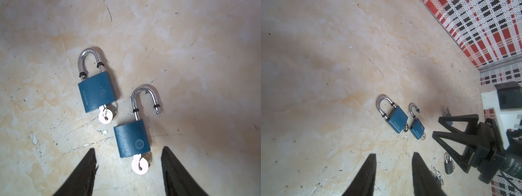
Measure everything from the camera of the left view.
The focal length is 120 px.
What's the fingertip-to-target distance if the target is the larger padlock at <97, 93>? Answer: 8.1 centimeters.
I need the distance between the fingertips and the smaller padlock at <132, 141>. Answer: 4.6 centimeters.
